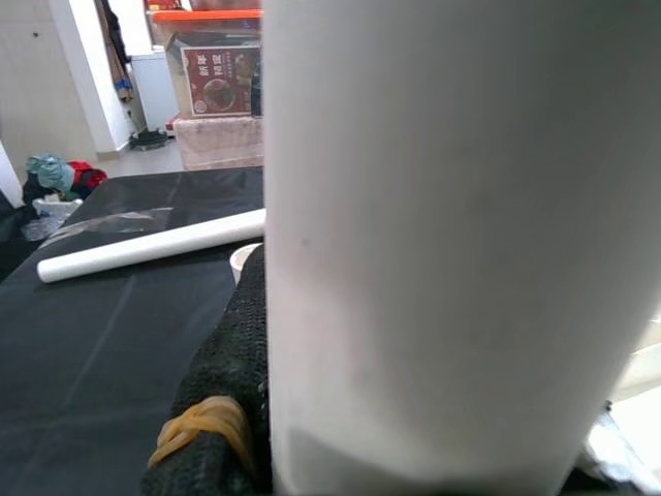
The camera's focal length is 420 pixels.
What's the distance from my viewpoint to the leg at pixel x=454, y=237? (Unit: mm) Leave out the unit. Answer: 50
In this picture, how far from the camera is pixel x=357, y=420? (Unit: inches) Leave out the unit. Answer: 2.5
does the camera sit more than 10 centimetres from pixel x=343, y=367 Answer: No.
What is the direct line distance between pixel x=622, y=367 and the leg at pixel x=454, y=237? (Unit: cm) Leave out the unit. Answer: 3.9
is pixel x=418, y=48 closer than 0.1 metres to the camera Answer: Yes.
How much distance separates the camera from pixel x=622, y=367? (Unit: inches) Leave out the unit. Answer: 2.5
